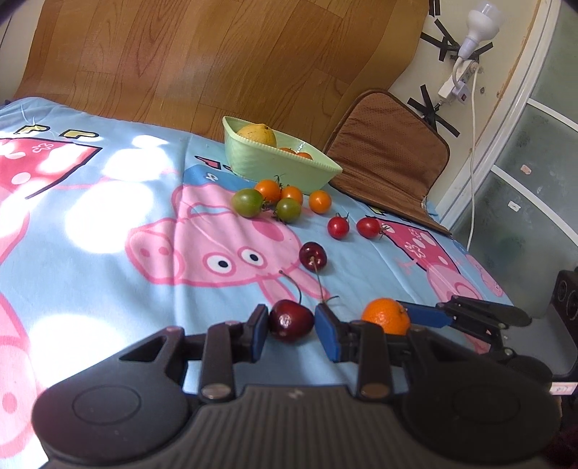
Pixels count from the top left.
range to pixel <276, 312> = 0.148 metres.
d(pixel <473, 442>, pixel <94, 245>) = 0.211 metres.
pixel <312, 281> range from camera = 0.228 metres.
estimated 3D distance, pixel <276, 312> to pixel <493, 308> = 0.199 metres.
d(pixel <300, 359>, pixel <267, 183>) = 0.193 metres.
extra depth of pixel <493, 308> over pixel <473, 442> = 0.159 metres.
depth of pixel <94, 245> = 0.146 metres.
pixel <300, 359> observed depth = 0.159 metres.
